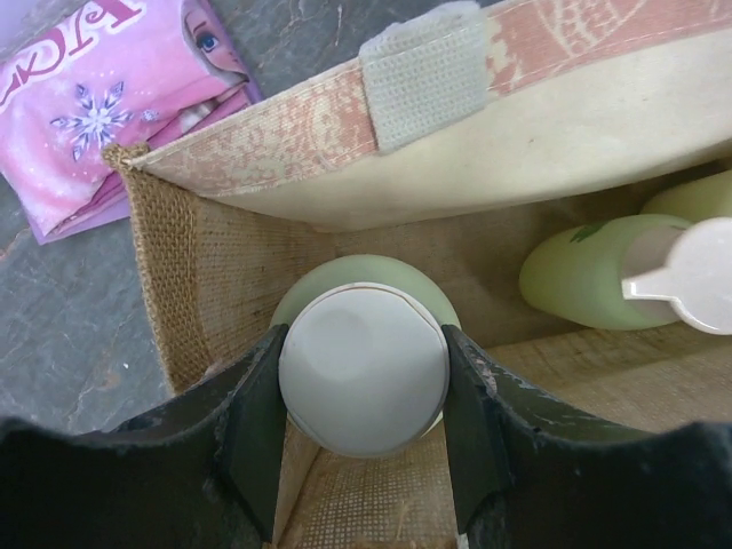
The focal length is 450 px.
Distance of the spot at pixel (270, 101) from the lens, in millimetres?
Approximately 121 millimetres.
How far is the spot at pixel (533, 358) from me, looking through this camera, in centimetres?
Approximately 32.0 centimetres.
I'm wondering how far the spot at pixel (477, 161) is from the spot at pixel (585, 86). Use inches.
Approximately 1.7 inches.
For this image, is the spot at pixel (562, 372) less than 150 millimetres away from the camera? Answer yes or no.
No.
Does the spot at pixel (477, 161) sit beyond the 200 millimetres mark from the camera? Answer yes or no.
No.
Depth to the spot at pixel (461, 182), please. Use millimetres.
Approximately 171 millimetres.
